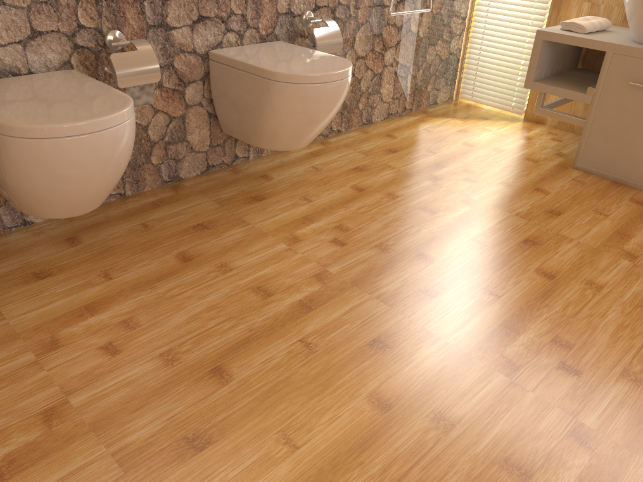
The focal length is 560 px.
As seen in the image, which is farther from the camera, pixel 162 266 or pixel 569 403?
pixel 162 266

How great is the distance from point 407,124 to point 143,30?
1589mm

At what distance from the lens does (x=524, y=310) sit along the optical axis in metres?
1.66

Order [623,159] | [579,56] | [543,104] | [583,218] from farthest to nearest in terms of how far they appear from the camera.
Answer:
[579,56] > [543,104] > [623,159] > [583,218]

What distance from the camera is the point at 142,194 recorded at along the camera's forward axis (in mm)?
2186

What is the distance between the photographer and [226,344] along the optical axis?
147 centimetres

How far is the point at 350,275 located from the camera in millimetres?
1777

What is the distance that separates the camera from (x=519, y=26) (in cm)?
312

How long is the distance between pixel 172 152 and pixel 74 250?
1.90 feet

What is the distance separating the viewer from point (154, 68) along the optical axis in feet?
6.06

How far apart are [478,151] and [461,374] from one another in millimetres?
1636

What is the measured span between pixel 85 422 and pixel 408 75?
247 centimetres

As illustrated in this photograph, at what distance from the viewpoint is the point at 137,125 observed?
2.05 m

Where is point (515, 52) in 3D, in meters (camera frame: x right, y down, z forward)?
(1.09, -1.06, 3.17)

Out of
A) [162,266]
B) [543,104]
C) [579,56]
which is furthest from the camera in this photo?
[579,56]

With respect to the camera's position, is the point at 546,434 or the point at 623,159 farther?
the point at 623,159

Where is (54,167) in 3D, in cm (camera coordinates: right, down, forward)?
(-68, -19, 142)

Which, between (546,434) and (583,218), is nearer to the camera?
(546,434)

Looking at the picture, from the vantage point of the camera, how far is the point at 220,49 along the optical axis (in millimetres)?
2153

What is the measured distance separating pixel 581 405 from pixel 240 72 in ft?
5.00

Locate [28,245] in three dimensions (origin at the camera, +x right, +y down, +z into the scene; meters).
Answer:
(-0.96, 0.01, 1.84)

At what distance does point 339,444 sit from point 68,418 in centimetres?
60

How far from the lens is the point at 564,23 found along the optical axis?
2.56 meters
